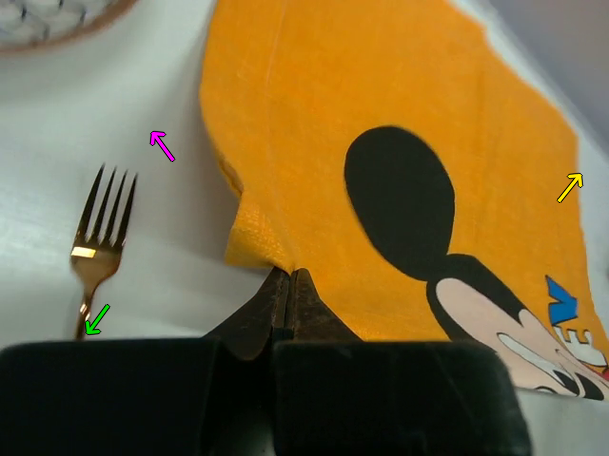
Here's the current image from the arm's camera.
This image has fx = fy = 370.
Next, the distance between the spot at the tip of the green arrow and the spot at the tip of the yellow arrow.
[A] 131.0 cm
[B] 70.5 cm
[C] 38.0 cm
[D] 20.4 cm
B
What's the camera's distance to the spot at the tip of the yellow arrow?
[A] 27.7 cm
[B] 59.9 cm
B
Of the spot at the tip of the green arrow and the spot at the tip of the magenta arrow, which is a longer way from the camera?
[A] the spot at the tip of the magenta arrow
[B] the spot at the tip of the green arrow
A
